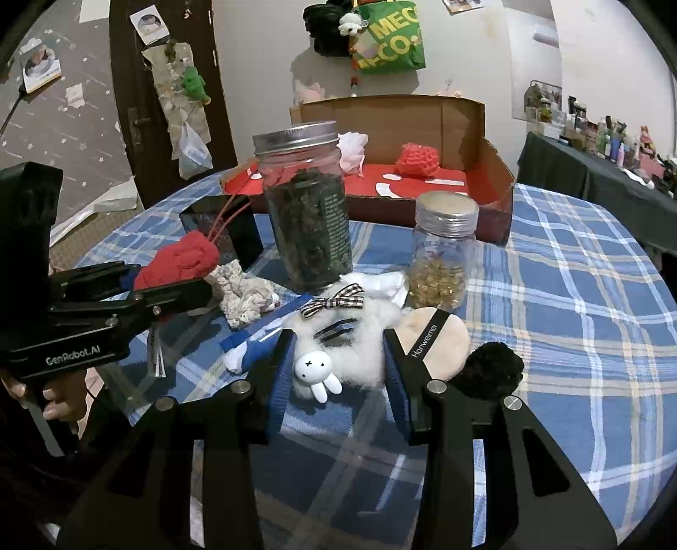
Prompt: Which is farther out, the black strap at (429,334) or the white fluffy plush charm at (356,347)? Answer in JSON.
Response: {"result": "black strap"}

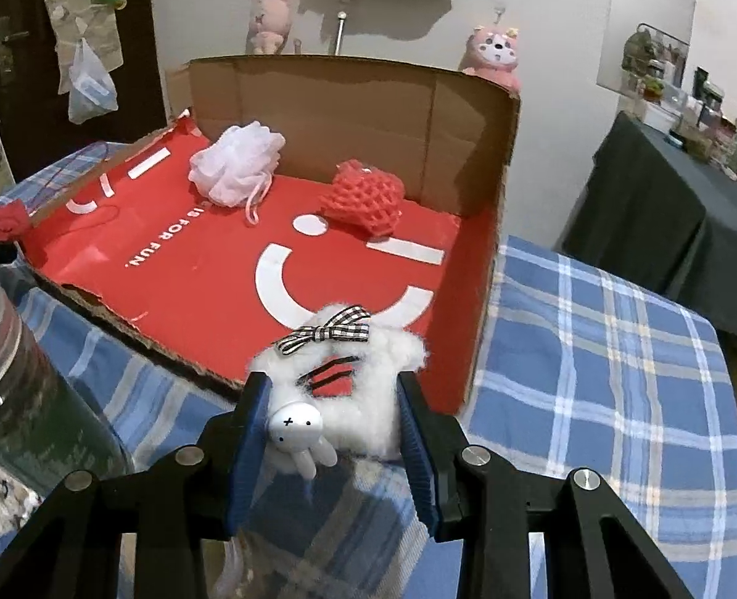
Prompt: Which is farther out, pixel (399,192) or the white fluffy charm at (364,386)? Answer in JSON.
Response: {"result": "pixel (399,192)"}

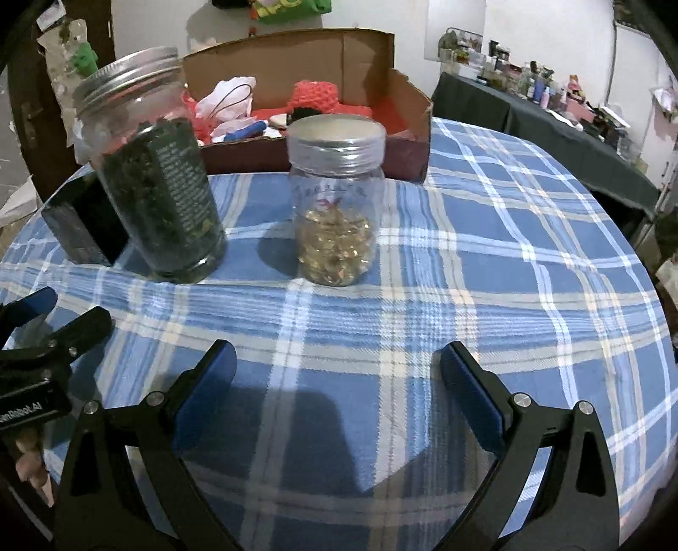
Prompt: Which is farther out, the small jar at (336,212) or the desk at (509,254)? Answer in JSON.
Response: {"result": "desk"}

